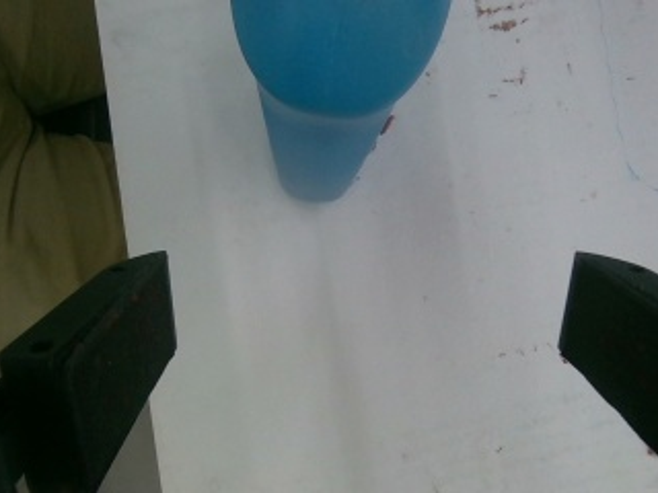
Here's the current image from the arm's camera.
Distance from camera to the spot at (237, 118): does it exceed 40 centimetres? No.
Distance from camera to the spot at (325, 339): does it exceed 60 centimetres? No.
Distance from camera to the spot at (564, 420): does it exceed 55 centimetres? No.
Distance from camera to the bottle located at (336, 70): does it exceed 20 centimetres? No.
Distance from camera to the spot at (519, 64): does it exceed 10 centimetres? Yes.
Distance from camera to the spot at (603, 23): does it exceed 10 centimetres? Yes.
